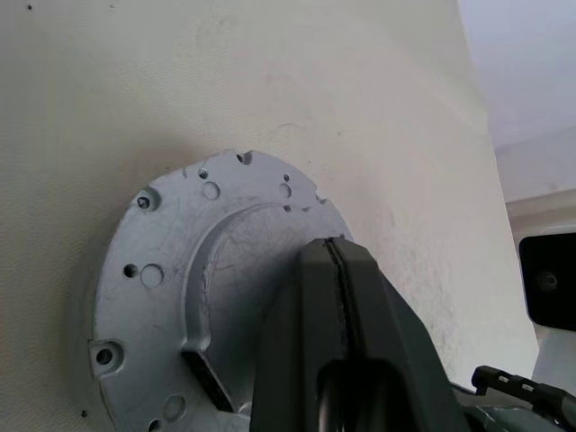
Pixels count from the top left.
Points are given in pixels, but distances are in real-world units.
Measure how far point (34, 57) and point (426, 337) are from each other.
=> 12.2cm
Looking at this photo, what's the depth of point (42, 384)?
=> 8.4cm
If you measured from the camera, would point (34, 57) or point (426, 337) be closer?
=> point (426, 337)
What's the depth of point (45, 295) in this frame?
=> 8.8cm
